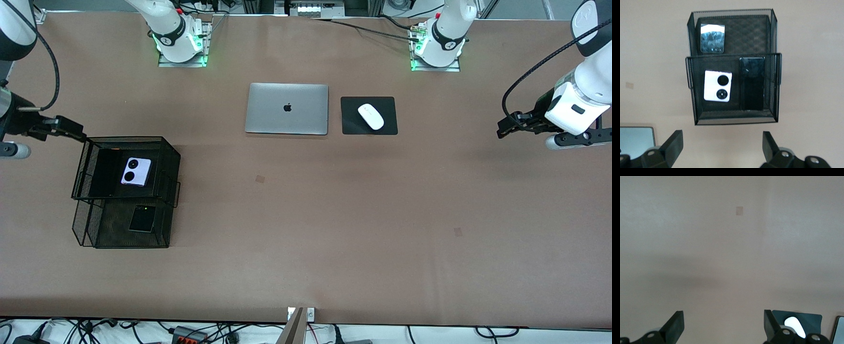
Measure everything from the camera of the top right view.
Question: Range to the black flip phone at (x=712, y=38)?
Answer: 41.4 centimetres

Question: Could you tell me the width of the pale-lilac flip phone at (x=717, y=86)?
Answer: 7.5 centimetres

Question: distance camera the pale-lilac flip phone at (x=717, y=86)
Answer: 38.2 centimetres

